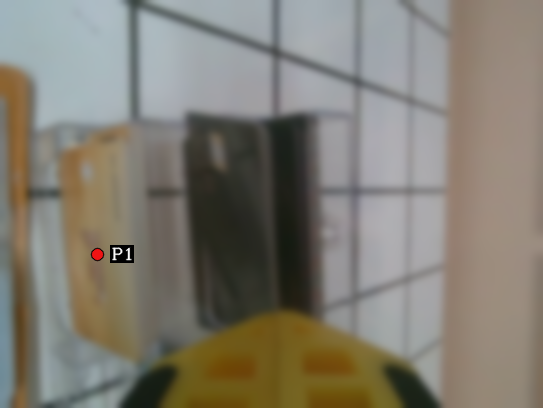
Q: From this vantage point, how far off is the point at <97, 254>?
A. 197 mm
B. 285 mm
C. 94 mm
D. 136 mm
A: D
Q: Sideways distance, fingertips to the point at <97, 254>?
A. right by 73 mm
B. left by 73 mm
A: B
